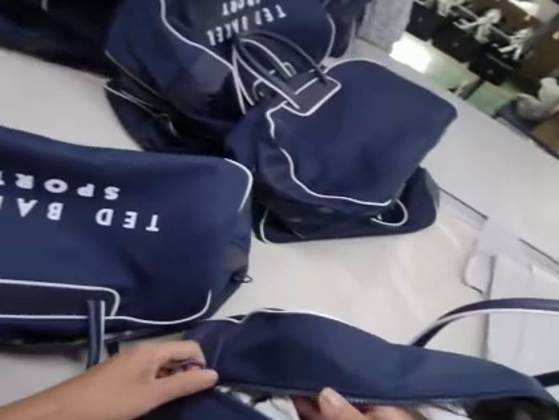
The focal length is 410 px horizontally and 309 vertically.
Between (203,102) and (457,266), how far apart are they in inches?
26.88

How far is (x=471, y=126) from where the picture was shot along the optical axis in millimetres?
1388

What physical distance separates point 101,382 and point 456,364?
28.2 cm

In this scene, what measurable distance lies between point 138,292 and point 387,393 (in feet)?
1.136

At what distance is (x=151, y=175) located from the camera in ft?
1.723

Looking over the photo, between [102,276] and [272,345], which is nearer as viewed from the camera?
[272,345]

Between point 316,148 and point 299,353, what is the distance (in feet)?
1.490

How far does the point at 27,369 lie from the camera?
0.467 meters

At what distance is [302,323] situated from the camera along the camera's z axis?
332 millimetres

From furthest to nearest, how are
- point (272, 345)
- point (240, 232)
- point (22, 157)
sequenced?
point (240, 232) > point (22, 157) > point (272, 345)

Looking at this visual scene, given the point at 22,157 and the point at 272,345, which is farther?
the point at 22,157

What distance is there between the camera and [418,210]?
2.902 ft

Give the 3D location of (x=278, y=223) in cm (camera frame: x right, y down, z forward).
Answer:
(0.1, 3.0, 70.7)

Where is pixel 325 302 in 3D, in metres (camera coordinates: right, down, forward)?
(0.086, 0.225, 0.742)

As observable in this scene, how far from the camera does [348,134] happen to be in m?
0.722

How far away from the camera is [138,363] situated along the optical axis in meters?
0.314

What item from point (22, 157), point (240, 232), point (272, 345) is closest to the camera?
point (272, 345)

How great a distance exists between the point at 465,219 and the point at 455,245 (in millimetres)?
127

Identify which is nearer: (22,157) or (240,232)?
(22,157)

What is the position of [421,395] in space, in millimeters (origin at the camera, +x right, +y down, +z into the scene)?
(107, 183, 294)

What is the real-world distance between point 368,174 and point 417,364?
42.3 centimetres

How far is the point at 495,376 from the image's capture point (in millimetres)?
329

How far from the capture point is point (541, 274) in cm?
101.3
